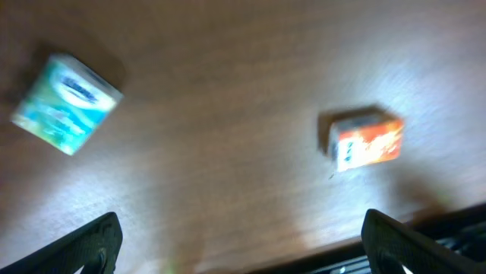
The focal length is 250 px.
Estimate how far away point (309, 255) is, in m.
0.395
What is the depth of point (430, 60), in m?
0.263
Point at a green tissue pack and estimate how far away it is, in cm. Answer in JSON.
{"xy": [70, 102], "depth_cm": 20.7}
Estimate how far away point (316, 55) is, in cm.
24.5
